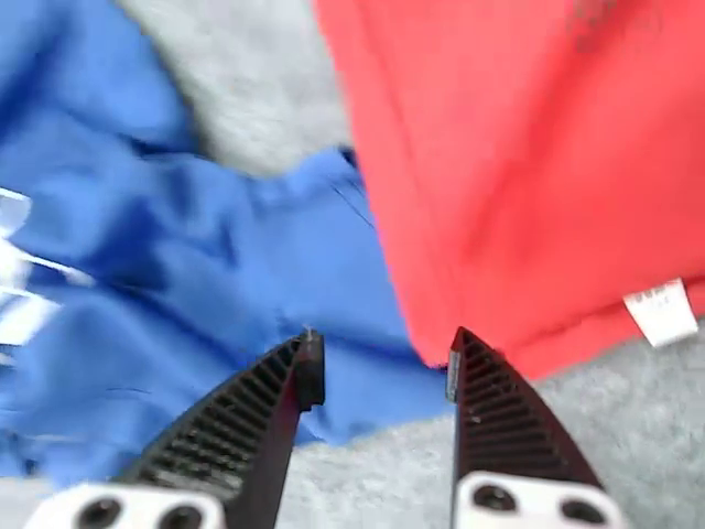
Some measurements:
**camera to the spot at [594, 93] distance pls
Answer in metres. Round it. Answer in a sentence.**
In camera coordinates, the spot at [594, 93] has a depth of 0.16 m.

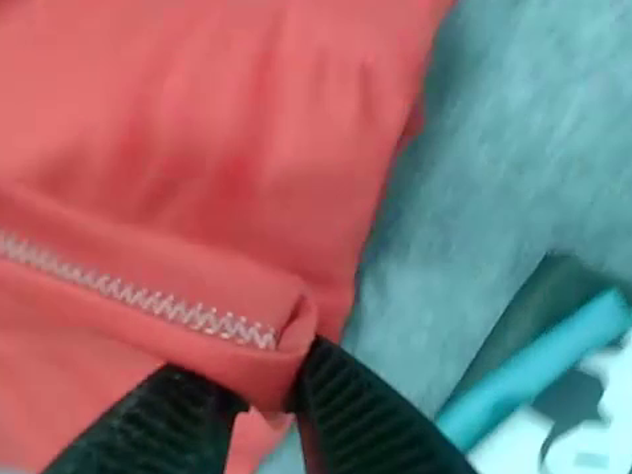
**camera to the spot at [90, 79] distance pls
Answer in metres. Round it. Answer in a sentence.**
In camera coordinates, the spot at [90, 79] has a depth of 0.17 m.

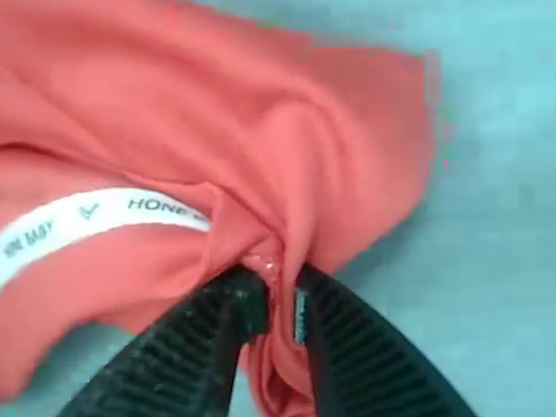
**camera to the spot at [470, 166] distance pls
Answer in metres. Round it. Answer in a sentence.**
In camera coordinates, the spot at [470, 166] has a depth of 0.15 m.

